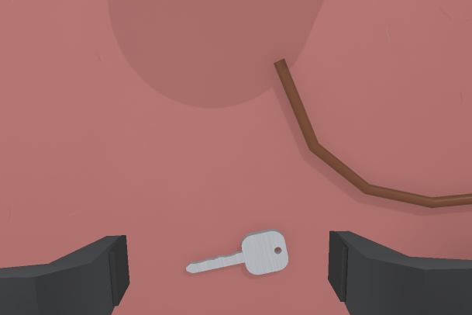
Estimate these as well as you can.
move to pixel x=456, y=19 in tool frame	Right: 10.8 cm, then up: 9.0 cm, then forward: 7.1 cm
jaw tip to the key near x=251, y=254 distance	8.0 cm
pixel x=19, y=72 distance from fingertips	14.1 cm
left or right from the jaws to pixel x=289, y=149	Right
